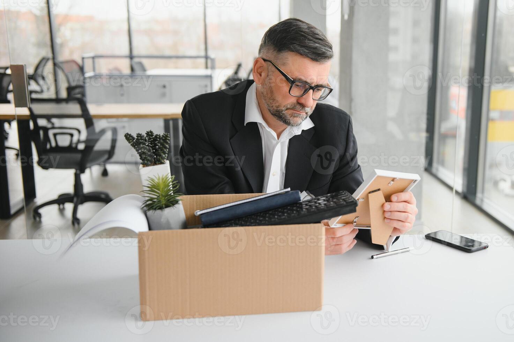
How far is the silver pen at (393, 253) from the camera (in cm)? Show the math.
Edges: (370, 257), (411, 248)
True size across the line of sight ≈ 10.9 cm
Size in pixels = √((411 - 370)² + (257 - 248)²) = 42 px
Focal length ≈ 440 px
Depth = focal length × true size / size in pixels = 440 × 10.9 / 42 = 114.2 cm
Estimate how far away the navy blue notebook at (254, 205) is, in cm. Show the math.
Edges: (199, 219), (301, 194)
True size across the line of sight ≈ 21.5 cm
Size in pixels = √((301 - 199)² + (219 - 194)²) = 105 px
Depth = focal length × true size / size in pixels = 440 × 21.5 / 105 = 90.1 cm
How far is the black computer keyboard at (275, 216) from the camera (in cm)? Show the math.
Edges: (210, 227), (348, 192)
True size across the line of sight ≈ 28.2 cm
Size in pixels = √((348 - 210)² + (227 - 192)²) = 142 px
Depth = focal length × true size / size in pixels = 440 × 28.2 / 142 = 87.4 cm
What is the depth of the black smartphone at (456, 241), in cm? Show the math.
Edges: (428, 233), (483, 249)
True size across the line of sight ≈ 15.8 cm
Size in pixels = √((483 - 428)² + (249 - 233)²) = 57 px
Depth = focal length × true size / size in pixels = 440 × 15.8 / 57 = 122.0 cm
